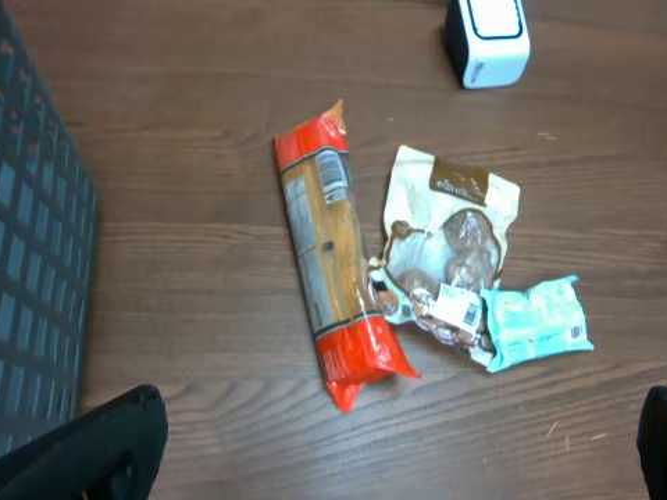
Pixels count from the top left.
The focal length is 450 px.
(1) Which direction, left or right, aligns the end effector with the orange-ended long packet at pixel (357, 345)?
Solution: Left, judging by the image.
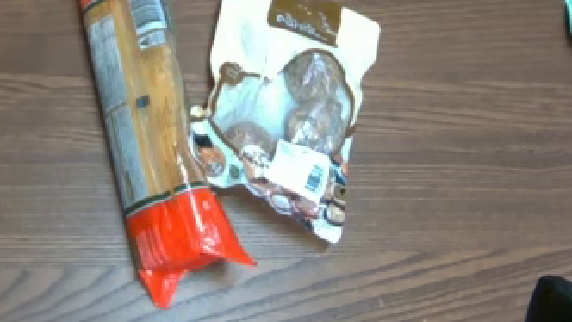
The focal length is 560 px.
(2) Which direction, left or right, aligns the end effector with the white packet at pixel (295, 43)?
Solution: Right, judging by the image.
